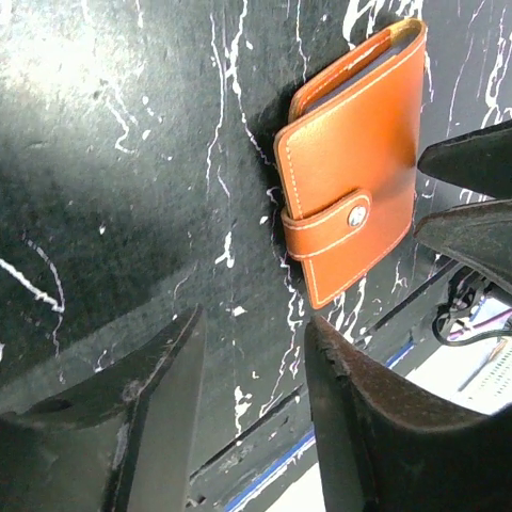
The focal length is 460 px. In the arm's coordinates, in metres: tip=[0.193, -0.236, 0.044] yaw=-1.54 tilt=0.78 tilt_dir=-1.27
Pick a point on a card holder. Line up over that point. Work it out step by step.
Card holder: pixel (347, 143)
Where the gripper would land: (194, 271)
Offset right in the picture ≈ 0.062 m
Offset up in the picture ≈ 0.034 m
Picture right, in the arm's axes = (cos(yaw), sin(yaw)) = (cos(-1.54), sin(-1.54)) = (0.031, -1.000)
Picture up, in the arm's axes = (-sin(yaw), cos(yaw)) = (1.000, 0.031)
Move = offset right * picture right + offset up * picture up = 0.062 * (0.031, -1.000) + 0.034 * (1.000, 0.031) = (0.036, -0.061) m
New position = tip + move = (0.193, -0.236) + (0.036, -0.061) = (0.229, -0.297) m
Distance to move = sqrt(0.036^2 + (-0.061)^2) = 0.071 m
Lined up before the move (within 0.02 m)? 0.071 >= 0.02, so no
